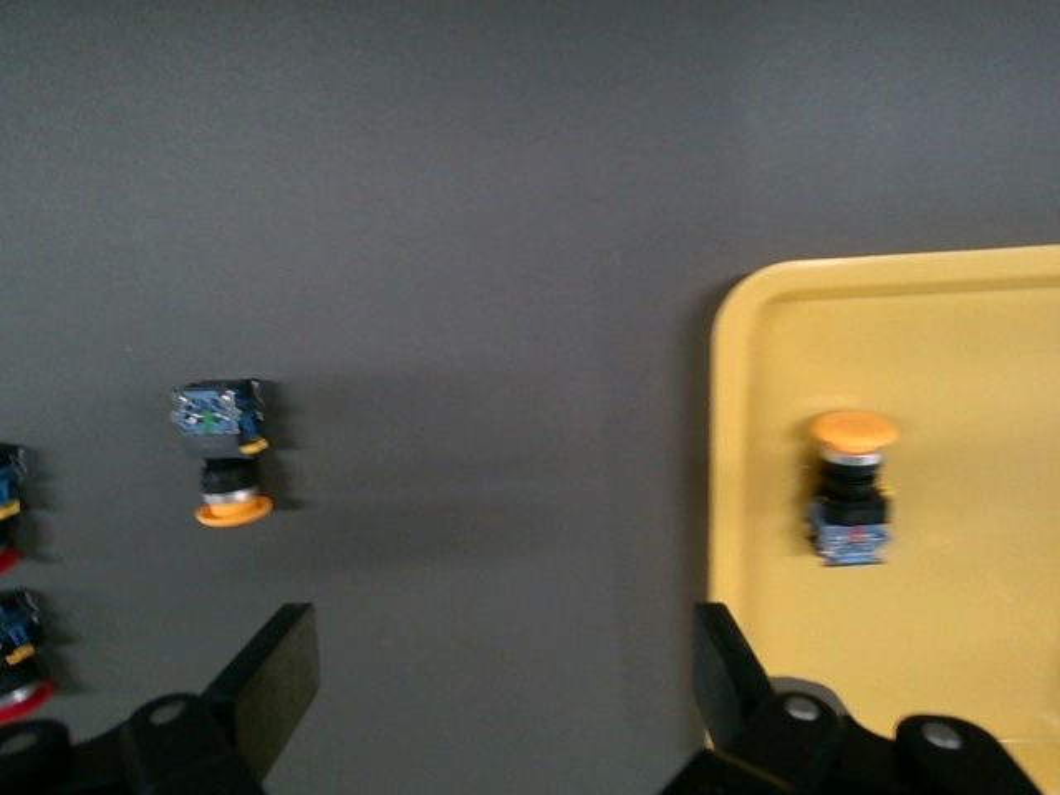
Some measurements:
Estimate the physical length of the yellow-orange cap at (x=848, y=431) from the picture.
[A] 4.1cm
[B] 8.2cm
[C] 16.3cm

A

Find the depth of the yellow tray.
[A] 33.4cm
[B] 70.1cm

A

